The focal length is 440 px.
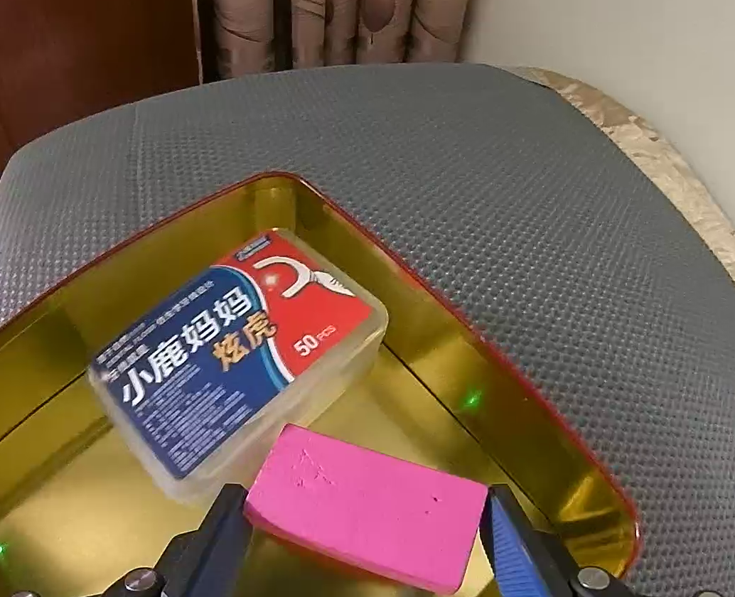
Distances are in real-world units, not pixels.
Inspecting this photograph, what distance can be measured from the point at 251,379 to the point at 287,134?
0.207m

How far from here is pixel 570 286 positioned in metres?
0.228

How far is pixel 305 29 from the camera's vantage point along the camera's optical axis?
520mm

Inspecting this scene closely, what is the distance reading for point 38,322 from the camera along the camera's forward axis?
0.129 meters

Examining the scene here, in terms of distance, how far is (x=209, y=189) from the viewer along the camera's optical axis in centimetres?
24.3

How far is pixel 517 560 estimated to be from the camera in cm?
7.4

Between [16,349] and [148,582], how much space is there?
0.117 metres

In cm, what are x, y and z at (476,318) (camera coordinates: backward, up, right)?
(-20.5, -0.9, 5.2)

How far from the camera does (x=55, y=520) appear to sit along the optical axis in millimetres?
123

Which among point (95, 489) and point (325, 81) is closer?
point (95, 489)

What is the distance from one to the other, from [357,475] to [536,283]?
6.52 inches

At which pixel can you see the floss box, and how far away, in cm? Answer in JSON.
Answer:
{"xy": [241, 363], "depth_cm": 13.7}

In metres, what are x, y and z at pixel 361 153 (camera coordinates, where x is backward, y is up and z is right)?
(-0.279, 0.096, -0.004)

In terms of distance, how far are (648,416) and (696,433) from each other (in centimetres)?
3.8

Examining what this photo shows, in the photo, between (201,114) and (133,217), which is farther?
(201,114)

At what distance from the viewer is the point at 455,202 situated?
0.258m

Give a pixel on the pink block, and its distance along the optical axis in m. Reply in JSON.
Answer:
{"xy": [369, 519], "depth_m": 0.092}

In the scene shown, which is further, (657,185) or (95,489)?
(657,185)

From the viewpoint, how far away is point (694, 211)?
0.999ft
